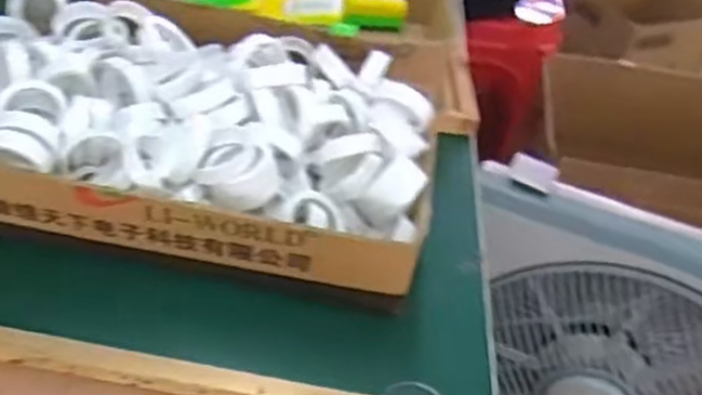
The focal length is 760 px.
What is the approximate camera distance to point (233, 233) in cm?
54.1

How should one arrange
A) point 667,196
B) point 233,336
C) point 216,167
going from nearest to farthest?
point 216,167
point 233,336
point 667,196

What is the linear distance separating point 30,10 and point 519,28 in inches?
43.78

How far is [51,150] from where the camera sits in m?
0.53

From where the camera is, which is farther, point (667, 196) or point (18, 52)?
point (667, 196)

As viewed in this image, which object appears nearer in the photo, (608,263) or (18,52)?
(18,52)

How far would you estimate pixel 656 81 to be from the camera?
1610 mm

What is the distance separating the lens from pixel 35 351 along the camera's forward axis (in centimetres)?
48.5

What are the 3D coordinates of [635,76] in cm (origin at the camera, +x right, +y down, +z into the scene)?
(52.9, -22.2, 162.5)

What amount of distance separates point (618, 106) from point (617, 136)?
61 millimetres

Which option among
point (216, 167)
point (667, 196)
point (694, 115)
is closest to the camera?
point (216, 167)

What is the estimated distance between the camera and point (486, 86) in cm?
168.8

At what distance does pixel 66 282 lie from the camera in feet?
2.20

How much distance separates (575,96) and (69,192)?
1348 mm

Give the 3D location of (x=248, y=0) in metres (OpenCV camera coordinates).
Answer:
(-0.100, -0.183, 0.737)

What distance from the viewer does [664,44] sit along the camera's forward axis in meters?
2.06

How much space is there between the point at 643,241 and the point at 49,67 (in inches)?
21.19

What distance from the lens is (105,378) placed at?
1.579 ft

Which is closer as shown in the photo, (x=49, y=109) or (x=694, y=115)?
(x=49, y=109)

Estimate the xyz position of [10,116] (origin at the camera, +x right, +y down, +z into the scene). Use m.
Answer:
(-0.253, -0.061, 0.543)

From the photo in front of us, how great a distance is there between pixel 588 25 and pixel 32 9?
175.5 centimetres

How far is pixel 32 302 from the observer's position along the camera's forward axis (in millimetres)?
656

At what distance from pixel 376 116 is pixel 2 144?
0.965ft
